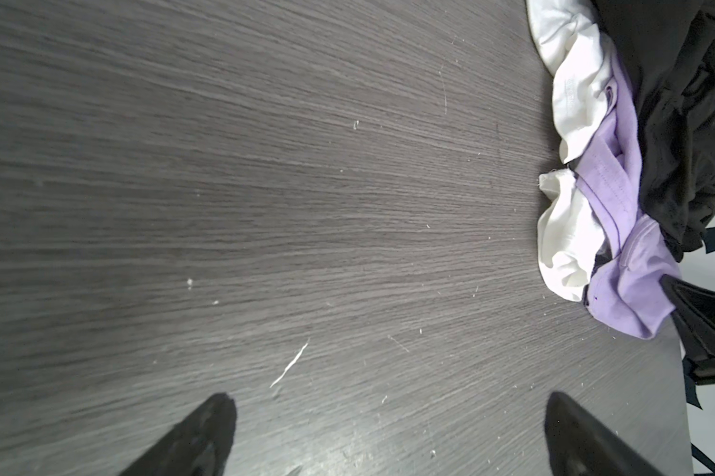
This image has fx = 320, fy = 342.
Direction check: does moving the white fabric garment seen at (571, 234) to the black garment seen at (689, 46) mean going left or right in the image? right
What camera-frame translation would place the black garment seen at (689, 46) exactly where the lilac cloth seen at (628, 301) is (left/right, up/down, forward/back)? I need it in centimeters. left: 3.3 cm, down: 24.1 cm, forward: 3.5 cm
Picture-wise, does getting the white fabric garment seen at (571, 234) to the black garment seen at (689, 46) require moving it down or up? up
